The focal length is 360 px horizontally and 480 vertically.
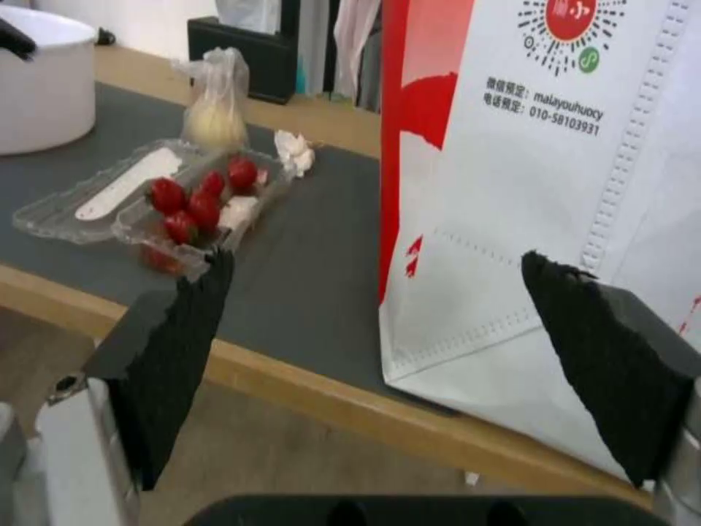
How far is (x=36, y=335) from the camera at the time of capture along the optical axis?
1196 mm

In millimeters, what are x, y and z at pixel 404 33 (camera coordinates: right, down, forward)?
(35, -110, 225)

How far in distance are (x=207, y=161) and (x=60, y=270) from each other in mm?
180

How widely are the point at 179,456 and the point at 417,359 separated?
99.9 cm

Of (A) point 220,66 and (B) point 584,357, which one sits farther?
(A) point 220,66

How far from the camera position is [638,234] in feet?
0.60

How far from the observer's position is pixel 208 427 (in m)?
1.09

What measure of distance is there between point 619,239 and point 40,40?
703 mm

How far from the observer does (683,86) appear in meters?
0.16

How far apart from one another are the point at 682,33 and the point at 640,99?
0.02 meters

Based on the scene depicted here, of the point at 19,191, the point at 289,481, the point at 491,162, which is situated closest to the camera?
the point at 491,162

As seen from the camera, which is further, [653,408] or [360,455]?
[360,455]

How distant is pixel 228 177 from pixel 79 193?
0.15 metres

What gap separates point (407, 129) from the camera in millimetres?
227

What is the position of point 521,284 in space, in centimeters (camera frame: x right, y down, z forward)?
(10.0, 0.9, 20.9)

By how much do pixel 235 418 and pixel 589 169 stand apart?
1135mm

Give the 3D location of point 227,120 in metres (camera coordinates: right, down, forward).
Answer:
(-0.165, -0.146, 0.482)

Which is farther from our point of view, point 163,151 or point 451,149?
point 163,151

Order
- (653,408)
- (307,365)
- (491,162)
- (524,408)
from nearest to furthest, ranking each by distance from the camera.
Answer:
1. (653,408)
2. (491,162)
3. (524,408)
4. (307,365)

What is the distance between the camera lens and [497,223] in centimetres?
20.4

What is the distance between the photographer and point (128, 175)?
40.2 centimetres

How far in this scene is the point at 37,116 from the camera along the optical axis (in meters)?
0.41

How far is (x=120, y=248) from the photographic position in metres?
0.33
